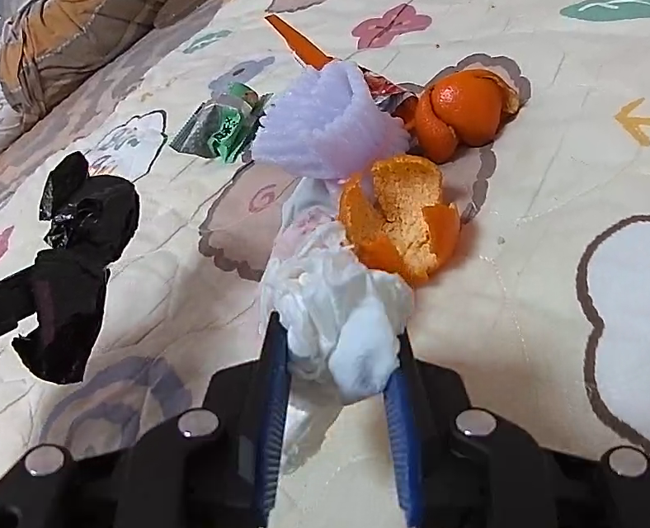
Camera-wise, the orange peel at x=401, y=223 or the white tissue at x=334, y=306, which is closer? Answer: Checking the orange peel at x=401, y=223 against the white tissue at x=334, y=306, the one with less depth is the white tissue.
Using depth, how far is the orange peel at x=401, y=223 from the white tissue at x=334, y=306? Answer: The 3D distance between the orange peel at x=401, y=223 and the white tissue at x=334, y=306 comes to 0.133 m.
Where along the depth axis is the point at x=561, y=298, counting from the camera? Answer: The camera is separated from the point at x=561, y=298 by 0.185 m.
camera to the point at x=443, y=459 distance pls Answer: By my estimate, the point at x=443, y=459 is 0.077 m from the camera.
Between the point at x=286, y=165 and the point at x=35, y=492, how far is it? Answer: The point at x=35, y=492 and the point at x=286, y=165 sit about 0.221 m from each other.
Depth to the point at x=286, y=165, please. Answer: The photo places the point at x=286, y=165 at a depth of 0.263 m.
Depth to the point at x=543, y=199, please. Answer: The distance between the camera and the point at x=543, y=199 comes out to 0.224 m.
